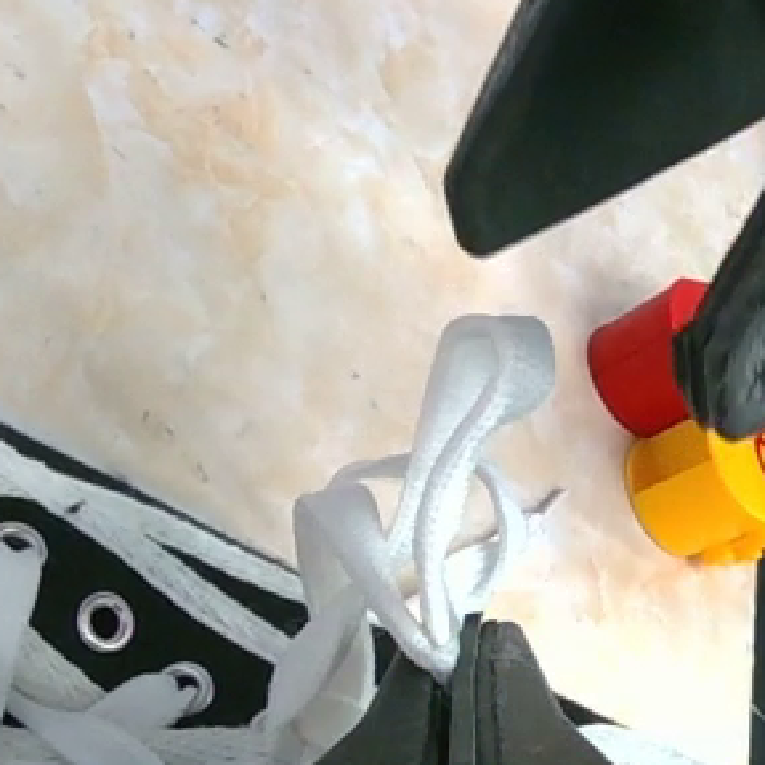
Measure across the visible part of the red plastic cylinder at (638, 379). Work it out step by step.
True size ~ 3.9 cm
Opposite edges: (632, 430), (648, 301)
Size in the image = sqrt((648 - 632)**2 + (430 - 301)**2) = 130 px
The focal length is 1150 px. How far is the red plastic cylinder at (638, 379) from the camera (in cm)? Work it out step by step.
Distance = focal length * true size / size in the image = 1150 * 3.9 / 130 = 34.5 cm
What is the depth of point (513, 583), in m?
0.290
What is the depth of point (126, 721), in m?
0.155
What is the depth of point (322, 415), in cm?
26.7
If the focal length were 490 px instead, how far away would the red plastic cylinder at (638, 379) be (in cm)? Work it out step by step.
Distance = focal length * true size / size in the image = 490 * 3.9 / 130 = 14.7 cm
